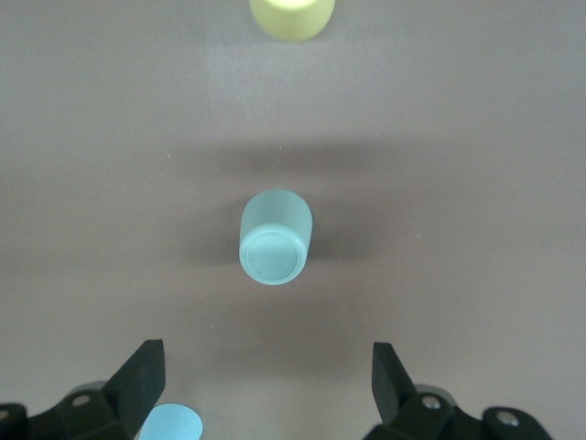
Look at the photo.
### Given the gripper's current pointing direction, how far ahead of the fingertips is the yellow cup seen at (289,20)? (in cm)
12.2 cm.

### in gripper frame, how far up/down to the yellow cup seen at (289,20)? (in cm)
19.6 cm up.

